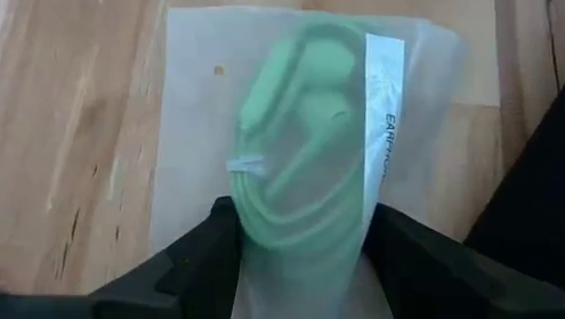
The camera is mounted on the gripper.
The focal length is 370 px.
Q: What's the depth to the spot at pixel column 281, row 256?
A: 3.8 in.
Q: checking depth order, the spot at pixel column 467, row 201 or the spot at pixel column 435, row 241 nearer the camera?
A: The spot at pixel column 435, row 241.
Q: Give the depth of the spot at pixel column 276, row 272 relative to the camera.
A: 3.9 in.
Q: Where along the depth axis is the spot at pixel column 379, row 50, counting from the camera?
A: 4.0 in.
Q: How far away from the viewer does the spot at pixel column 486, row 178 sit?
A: 4.3 in.
